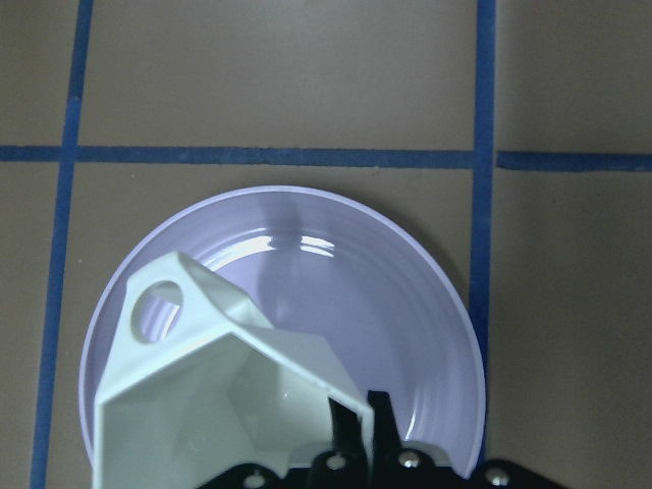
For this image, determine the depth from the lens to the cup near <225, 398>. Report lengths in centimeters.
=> Roughly 21.8 cm.
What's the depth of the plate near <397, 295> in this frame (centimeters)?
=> 23.6 cm, roughly.
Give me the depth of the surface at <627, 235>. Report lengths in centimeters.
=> Approximately 23.3 cm.
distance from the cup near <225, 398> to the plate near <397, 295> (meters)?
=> Around 0.096 m.
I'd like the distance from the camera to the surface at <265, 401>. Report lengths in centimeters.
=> Somewhere near 21.9 cm.
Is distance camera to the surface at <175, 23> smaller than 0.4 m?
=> Yes.
